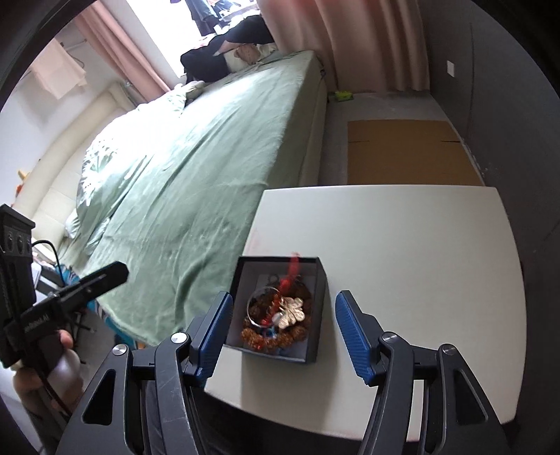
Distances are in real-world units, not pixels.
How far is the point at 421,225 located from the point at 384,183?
68.2 cm

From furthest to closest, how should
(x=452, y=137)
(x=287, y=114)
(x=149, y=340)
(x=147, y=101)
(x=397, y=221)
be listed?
1. (x=147, y=101)
2. (x=452, y=137)
3. (x=287, y=114)
4. (x=149, y=340)
5. (x=397, y=221)

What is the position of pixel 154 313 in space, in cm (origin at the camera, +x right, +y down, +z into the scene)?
(-25.1, 14.1, 34.7)

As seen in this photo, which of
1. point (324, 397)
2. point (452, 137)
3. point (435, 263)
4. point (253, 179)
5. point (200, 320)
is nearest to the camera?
point (200, 320)

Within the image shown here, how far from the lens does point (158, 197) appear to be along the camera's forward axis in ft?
1.86

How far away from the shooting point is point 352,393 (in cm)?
18.8

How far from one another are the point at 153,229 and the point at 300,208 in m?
0.39

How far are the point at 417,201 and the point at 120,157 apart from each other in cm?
111.1

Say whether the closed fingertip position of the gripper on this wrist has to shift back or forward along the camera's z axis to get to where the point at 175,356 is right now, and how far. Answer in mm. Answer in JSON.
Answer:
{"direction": "back", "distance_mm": 65}

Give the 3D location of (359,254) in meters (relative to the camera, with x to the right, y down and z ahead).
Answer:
(0.101, 0.018, 0.275)

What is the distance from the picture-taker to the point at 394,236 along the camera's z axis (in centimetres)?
26.8

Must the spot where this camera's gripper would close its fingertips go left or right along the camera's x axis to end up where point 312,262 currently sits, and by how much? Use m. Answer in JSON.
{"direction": "right", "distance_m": 0.031}

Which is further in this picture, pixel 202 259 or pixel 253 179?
pixel 253 179

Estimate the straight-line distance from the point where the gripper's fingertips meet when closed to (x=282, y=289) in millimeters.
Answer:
115

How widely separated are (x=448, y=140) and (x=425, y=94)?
2.137 feet

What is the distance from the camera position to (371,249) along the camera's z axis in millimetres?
272

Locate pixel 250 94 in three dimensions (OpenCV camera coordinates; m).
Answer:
(-0.150, -0.653, 0.796)

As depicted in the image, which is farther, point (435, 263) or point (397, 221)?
point (397, 221)

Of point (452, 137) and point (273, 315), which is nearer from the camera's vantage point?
point (273, 315)

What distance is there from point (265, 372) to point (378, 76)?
5.519 feet

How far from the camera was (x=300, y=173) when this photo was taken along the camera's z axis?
62.8 cm

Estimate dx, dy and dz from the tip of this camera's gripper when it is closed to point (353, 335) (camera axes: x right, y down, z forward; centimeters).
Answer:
(2.9, 0.5, -4.4)

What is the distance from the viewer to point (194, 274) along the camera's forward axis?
0.35 metres

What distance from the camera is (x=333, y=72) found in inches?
46.45

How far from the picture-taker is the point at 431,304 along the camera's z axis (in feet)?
0.68

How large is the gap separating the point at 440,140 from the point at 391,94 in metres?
0.65

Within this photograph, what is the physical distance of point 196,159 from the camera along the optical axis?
60.2cm
